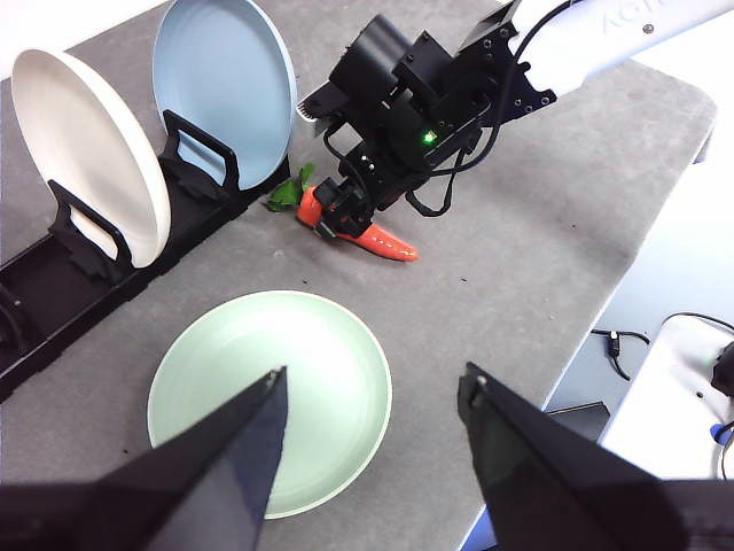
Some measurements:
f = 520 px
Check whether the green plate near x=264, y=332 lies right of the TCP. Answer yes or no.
no

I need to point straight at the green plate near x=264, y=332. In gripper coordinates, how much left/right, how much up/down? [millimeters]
left: 105 millimeters and down: 151 millimeters

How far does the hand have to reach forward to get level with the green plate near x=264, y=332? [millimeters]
329 millimeters

